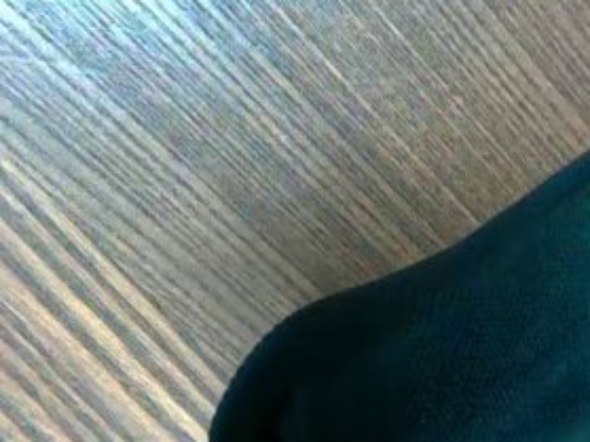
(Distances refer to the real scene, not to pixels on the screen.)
> Estimate the distance that separates the spot at (455, 214) and the spot at (189, 297).
~6.1 centimetres
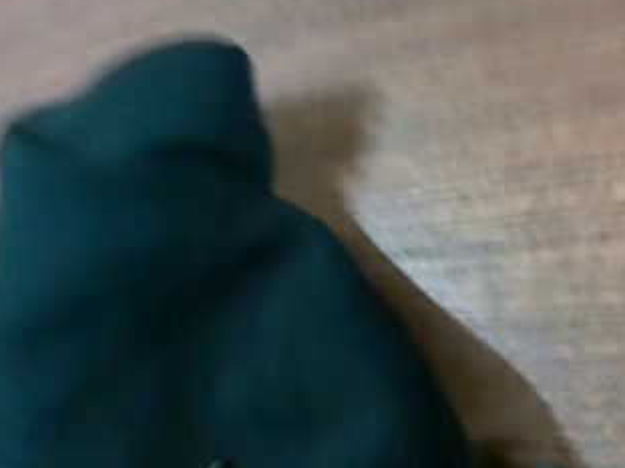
> Estimate the distance that separates the spot at (234, 171) and the spot at (380, 127).
~3.7 centimetres
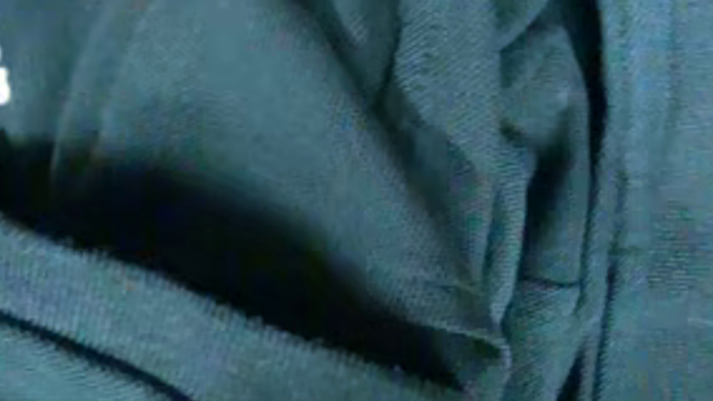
> Estimate the distance that separates the spot at (229, 23) and the spot at (224, 51).
~0.4 centimetres
